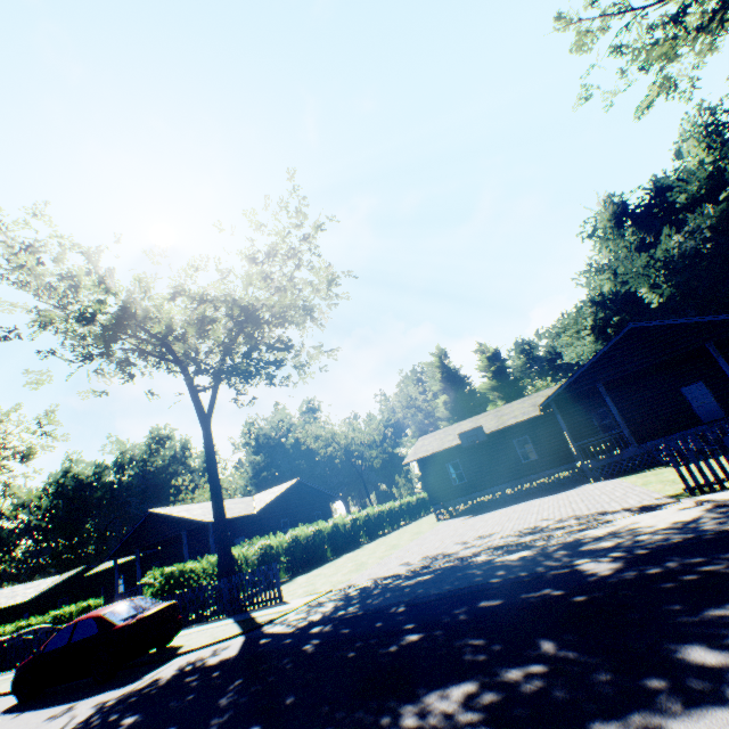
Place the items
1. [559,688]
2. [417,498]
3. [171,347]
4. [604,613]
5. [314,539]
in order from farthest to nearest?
1. [417,498]
2. [314,539]
3. [171,347]
4. [604,613]
5. [559,688]

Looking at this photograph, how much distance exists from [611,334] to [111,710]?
39.1m

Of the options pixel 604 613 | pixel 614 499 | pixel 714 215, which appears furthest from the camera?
pixel 714 215

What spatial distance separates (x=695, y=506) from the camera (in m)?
7.60

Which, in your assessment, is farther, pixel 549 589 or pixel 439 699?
pixel 549 589

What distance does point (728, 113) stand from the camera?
89.4 ft

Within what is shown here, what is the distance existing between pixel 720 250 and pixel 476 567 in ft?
110

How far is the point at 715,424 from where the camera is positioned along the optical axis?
1658 cm

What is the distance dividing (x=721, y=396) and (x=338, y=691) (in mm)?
26380

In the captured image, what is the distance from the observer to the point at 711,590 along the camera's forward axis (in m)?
3.99

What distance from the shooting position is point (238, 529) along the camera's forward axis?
1154 inches

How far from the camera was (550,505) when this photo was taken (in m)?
15.4

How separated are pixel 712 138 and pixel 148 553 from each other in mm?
56725

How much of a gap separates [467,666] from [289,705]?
2.29 m

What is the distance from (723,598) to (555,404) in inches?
779

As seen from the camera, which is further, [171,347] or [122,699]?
[171,347]

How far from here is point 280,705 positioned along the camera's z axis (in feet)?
15.1

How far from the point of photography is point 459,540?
1377 centimetres

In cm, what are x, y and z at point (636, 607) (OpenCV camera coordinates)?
(309, 276, 414)

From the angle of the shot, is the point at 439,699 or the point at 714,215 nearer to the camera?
the point at 439,699

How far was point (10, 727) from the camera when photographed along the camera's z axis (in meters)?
7.80

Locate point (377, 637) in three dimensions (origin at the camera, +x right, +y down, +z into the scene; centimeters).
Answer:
(21, 446, 595)

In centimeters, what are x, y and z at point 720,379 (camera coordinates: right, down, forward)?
(2045, 88, 2094)
